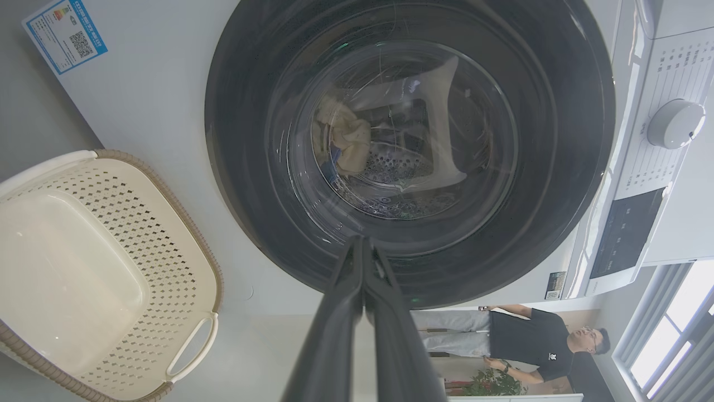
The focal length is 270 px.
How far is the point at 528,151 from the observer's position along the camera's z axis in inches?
13.23

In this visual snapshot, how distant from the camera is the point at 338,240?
17.10 inches

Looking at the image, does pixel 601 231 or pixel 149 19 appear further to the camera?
pixel 601 231

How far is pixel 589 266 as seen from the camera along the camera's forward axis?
1.497ft

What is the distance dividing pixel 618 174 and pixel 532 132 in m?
0.165

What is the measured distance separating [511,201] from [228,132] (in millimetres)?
388

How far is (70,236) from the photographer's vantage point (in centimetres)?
34.4

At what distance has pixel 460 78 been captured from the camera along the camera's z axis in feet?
1.013

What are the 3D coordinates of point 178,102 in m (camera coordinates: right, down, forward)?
(-0.236, -0.147, 0.348)

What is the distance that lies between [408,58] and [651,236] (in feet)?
1.607

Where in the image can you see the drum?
(398,164)

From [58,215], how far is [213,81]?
26.8cm

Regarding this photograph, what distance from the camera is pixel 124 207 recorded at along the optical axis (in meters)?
0.379

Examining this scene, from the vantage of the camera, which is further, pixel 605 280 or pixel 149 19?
pixel 605 280

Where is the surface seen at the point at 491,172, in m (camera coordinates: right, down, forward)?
(0.185, -0.057, 0.374)

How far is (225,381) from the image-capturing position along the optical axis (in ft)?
2.185

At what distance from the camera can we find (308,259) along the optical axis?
0.421m
